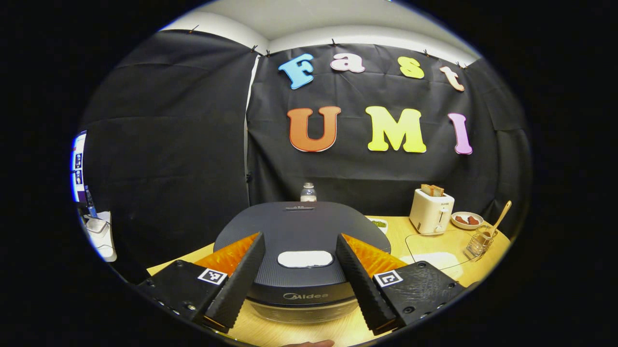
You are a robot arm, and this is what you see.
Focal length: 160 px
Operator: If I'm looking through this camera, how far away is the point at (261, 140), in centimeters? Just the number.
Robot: 84.8
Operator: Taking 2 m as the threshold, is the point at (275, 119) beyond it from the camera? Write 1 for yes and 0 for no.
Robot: 0
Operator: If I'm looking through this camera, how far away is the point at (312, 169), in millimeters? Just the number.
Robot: 789
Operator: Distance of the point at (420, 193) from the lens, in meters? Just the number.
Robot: 0.450
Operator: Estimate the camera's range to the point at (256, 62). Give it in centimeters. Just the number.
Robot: 81.9
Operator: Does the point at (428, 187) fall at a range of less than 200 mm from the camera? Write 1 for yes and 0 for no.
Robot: 0
